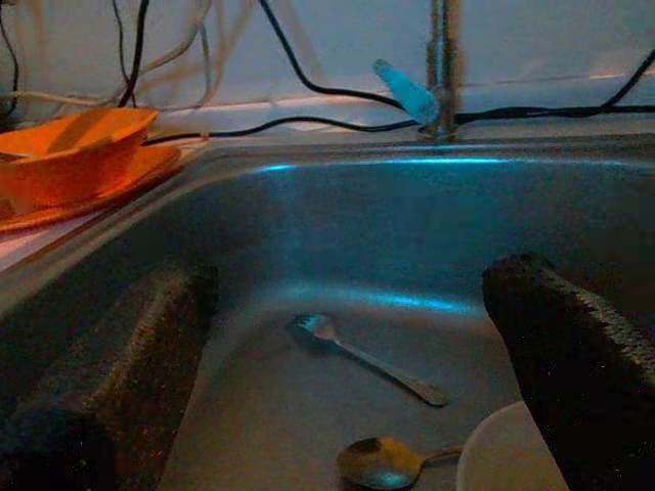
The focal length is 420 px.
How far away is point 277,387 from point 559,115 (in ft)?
1.276

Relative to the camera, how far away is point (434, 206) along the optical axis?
0.395 metres

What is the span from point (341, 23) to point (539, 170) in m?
0.250

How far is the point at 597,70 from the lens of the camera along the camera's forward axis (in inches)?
14.96

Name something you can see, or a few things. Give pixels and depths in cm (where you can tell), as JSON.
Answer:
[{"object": "white dish", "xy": [512, 454]}, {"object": "spoon", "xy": [384, 461], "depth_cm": 31.8}, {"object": "fork", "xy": [323, 328], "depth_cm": 44.2}]

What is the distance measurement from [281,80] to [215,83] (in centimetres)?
9.5

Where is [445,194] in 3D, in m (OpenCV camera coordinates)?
(0.112, -0.042, 0.387)

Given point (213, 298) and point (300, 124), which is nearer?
point (213, 298)

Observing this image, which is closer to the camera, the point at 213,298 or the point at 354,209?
the point at 213,298

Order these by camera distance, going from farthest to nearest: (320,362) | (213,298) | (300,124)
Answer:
(300,124) > (320,362) > (213,298)

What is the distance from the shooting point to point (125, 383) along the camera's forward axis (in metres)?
0.058

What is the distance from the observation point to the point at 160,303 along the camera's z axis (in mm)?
71

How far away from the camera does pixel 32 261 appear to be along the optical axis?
31.2cm

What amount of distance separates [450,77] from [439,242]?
0.159 metres

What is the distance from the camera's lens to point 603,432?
6.3cm

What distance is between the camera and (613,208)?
326 millimetres

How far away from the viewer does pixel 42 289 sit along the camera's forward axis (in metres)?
0.289

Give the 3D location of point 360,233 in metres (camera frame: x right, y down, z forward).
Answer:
(0.035, -0.005, 0.435)
